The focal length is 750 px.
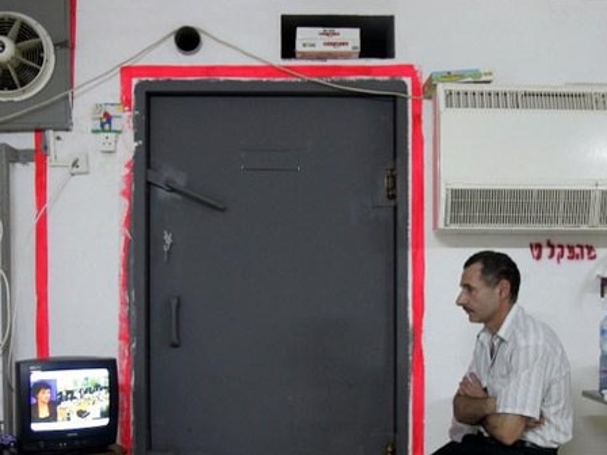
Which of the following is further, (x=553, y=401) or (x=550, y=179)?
(x=550, y=179)

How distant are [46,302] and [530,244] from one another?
1942mm

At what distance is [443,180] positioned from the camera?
2816 mm

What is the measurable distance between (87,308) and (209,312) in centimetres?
48

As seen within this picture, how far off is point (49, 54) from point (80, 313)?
1031 millimetres

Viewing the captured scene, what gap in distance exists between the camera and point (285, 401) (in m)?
2.99

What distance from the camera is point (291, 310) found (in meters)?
3.00

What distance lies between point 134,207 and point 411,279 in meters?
1.13

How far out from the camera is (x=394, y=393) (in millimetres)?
2971

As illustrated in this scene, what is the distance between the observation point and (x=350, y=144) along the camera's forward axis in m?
3.03

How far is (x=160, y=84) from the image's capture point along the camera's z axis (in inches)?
118

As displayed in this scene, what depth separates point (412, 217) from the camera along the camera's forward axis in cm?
298

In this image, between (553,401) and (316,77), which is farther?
(316,77)

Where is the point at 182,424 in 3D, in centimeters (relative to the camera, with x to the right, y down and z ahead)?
(-48, 79, 298)

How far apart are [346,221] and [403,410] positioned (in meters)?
0.78

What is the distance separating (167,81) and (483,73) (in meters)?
1.24

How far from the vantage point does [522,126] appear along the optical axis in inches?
112

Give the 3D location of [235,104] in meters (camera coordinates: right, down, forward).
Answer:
(-0.28, -0.50, 3.03)

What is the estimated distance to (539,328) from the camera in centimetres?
238

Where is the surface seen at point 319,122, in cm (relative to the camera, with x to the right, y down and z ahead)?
(6, -43, 303)

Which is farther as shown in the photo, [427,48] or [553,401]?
[427,48]
